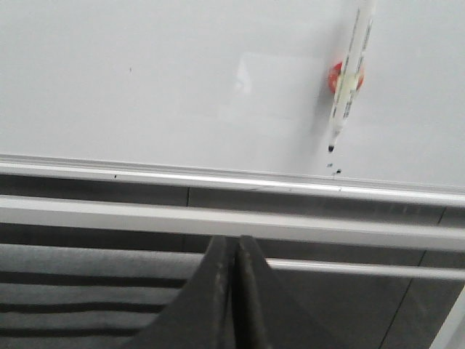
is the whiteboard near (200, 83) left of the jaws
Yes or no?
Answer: Yes
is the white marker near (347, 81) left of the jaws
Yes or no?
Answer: No
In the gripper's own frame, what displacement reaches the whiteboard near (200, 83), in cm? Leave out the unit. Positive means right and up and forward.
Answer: -2.3, 2.6, 20.6
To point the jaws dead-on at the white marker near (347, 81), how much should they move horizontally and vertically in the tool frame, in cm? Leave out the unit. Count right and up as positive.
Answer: 9.3, 3.0
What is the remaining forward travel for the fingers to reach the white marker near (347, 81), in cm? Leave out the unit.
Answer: 18.7
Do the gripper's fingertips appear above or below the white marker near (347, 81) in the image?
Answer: Below
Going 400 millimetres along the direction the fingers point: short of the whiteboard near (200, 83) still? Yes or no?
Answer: No
